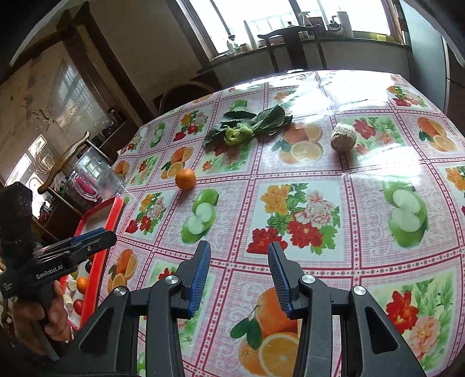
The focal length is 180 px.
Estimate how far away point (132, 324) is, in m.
0.054
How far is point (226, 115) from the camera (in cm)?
32.8
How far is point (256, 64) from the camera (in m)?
1.113
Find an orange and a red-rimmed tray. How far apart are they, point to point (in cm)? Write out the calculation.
Orange: pixel (184, 178), depth ≈ 26.5 cm
Red-rimmed tray: pixel (104, 215), depth ≈ 35.9 cm
Gap in the image plane ≈ 26.5 cm
Depth gap = 35.9 - 26.5 = 9.4 cm
Total distance = √(gap in the image plane² + depth gap²) = √(26.5² + 9.4²) = 28.1 cm
